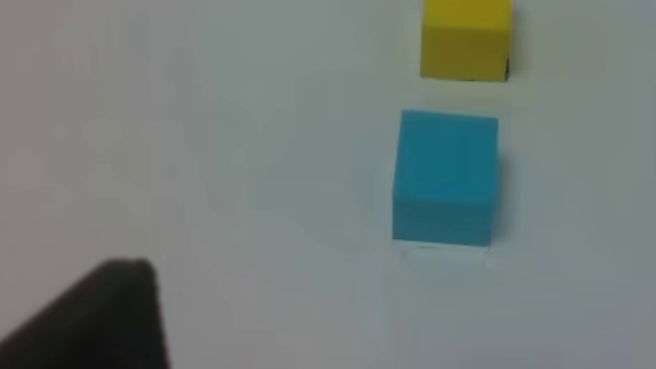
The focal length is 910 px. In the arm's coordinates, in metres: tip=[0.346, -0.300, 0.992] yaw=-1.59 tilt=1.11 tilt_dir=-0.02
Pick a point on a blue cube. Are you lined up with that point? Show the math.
Blue cube: pixel (447, 176)
Spot straight below the gripper: below the image
Error right in the image: about 0.010 m
Error up in the image: about 0.149 m
Image right, in the arm's axes = (cos(yaw), sin(yaw)) = (cos(-1.59), sin(-1.59)) = (-0.019, -1.000)
Image up, in the arm's axes = (-sin(yaw), cos(yaw)) = (1.000, -0.019)
Move = error right * image right + error up * image up = 0.010 * (-0.019, -1.000) + 0.149 * (1.000, -0.019) = (0.149, -0.013) m
New position = tip + move = (0.346, -0.300) + (0.149, -0.013) = (0.495, -0.313) m
Length of the move = sqrt(0.149^2 + (-0.013)^2) = 0.150 m
Lined up (within 0.02 m)? 0.150 >= 0.02, so no
